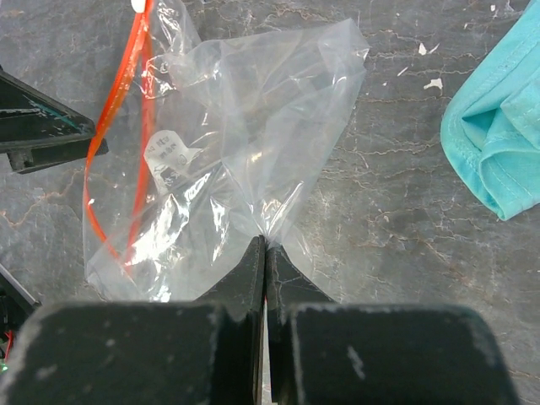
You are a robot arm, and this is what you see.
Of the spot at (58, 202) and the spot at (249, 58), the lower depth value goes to the spot at (249, 58).
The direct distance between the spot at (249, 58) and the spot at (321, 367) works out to 27.1 centimeters.
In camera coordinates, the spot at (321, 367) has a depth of 3.0 centimeters.
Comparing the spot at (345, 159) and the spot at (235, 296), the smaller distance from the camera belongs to the spot at (235, 296).
